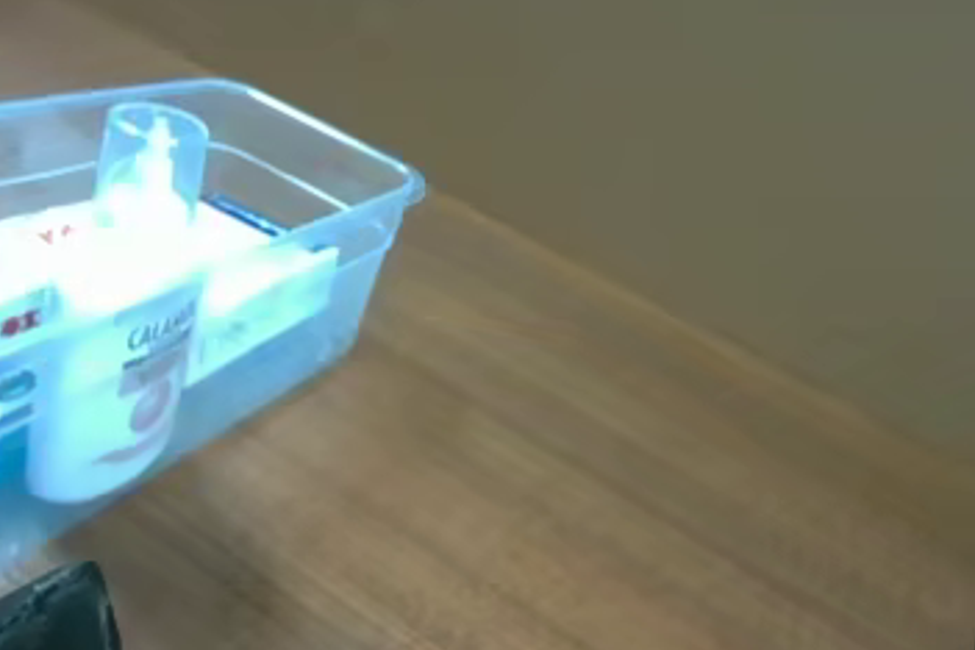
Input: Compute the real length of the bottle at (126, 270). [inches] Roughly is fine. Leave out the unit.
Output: 6
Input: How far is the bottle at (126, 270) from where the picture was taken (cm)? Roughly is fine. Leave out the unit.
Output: 29
